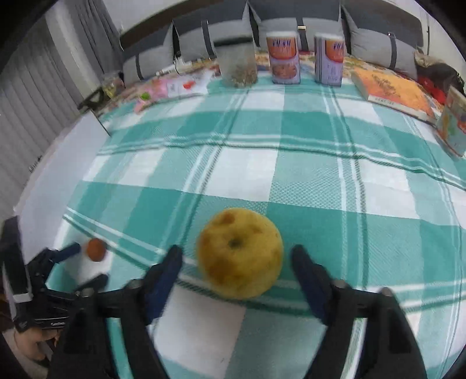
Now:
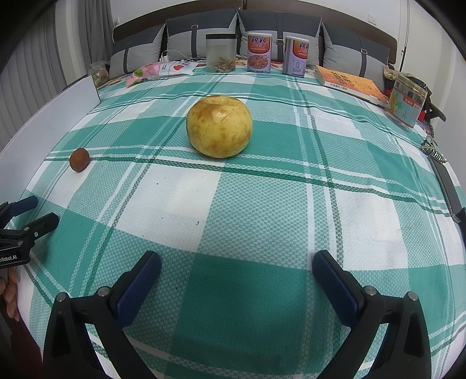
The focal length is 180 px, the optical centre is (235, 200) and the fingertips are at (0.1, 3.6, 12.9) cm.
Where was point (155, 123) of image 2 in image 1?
[166, 201]
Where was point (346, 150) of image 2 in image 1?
[397, 250]
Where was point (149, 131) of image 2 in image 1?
[161, 220]
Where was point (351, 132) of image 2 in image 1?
[404, 206]
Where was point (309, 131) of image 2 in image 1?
[357, 221]
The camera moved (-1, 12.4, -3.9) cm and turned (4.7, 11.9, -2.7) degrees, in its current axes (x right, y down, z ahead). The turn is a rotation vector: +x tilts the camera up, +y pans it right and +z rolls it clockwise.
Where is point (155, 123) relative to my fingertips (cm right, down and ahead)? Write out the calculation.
In image 1: (166, 201)
Lens distortion: too large to triangulate
Estimated depth ~ 22.2 cm
Right of the camera ~ -11.4 cm
Down from the camera ~ -11.1 cm
From the fingertips = (right, down, depth) - fingertips = (-11.4, -11.1, 22.2) - (0.1, 3.6, 12.9) = (-11.5, -14.7, 9.3) cm
Between the fingers? no
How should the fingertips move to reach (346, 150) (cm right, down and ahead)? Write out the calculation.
In image 1: (397, 250)
Lens distortion: too large to triangulate
Estimated depth ~ 18.1 cm
Right of the camera ~ 13.3 cm
Down from the camera ~ -6.0 cm
From the fingertips = (right, down, depth) - fingertips = (13.3, -6.0, 18.1) - (0.1, 3.6, 12.9) = (13.2, -9.6, 5.2) cm
Between the fingers? no
